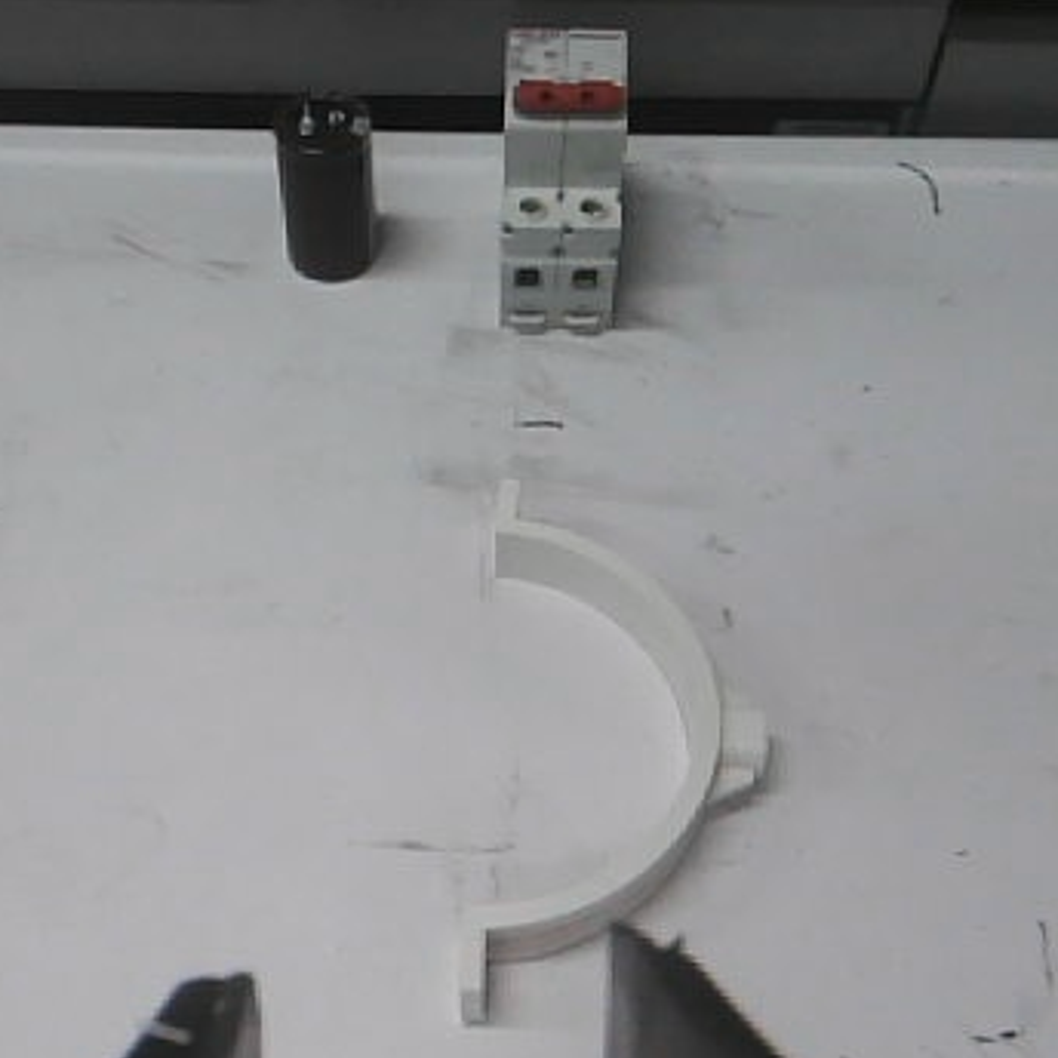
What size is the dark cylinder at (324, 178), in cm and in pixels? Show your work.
Actual size ≈ 5.6 cm
Edges: (320, 95), (331, 280)
Apparent size = √((331 - 320)² + (280 - 95)²) = 185 px
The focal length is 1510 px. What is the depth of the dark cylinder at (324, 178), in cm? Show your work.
Distance = focal length × actual size / apparent size = 1510 × 5.6 / 185 = 45.7 cm
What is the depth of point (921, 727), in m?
0.397
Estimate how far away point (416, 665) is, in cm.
41.2
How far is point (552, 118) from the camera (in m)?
0.433
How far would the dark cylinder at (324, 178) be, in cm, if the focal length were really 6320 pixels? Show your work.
Distance = focal length × actual size / apparent size = 6320 × 5.6 / 185 = 191.3 cm
